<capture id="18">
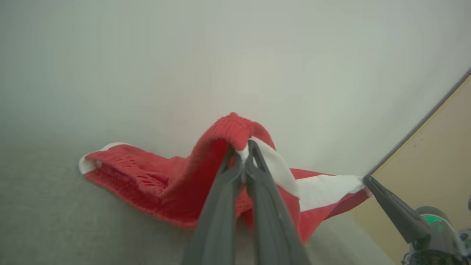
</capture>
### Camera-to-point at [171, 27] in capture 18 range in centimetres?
Roughly 26.9 cm.

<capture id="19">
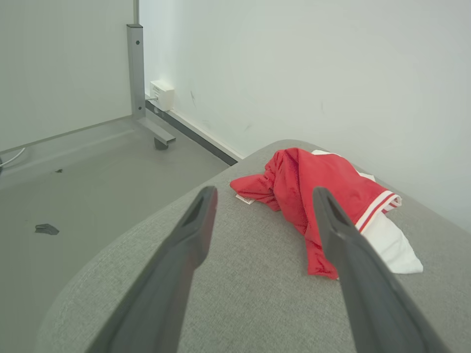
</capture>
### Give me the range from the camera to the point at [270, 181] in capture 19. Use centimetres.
29.5 cm.

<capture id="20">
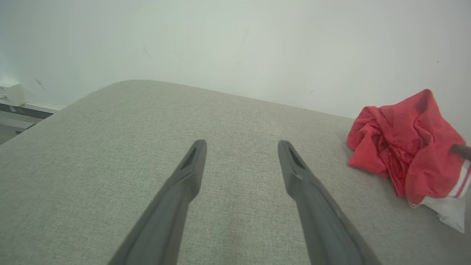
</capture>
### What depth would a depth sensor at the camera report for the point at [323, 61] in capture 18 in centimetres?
The point at [323, 61] in capture 18 sits about 43.5 cm away.

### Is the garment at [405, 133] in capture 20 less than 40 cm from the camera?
Yes.

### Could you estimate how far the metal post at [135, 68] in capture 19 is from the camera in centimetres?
It's about 77.5 cm away.

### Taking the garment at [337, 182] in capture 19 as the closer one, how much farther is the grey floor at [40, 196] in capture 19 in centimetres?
Looks like 43.2 cm.

